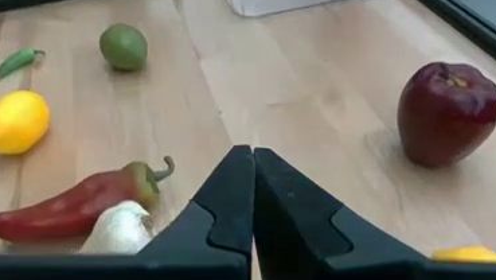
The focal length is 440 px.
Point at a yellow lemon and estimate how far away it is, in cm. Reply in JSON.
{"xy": [14, 127], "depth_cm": 37.9}
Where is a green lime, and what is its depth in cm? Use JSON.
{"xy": [121, 39], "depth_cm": 47.2}
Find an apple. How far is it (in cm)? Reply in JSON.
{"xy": [449, 104], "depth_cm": 31.4}
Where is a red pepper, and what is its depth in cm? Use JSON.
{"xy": [61, 218], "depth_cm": 31.4}
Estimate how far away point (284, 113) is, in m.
0.423
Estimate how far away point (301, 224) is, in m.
0.068
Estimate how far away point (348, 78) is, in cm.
45.6
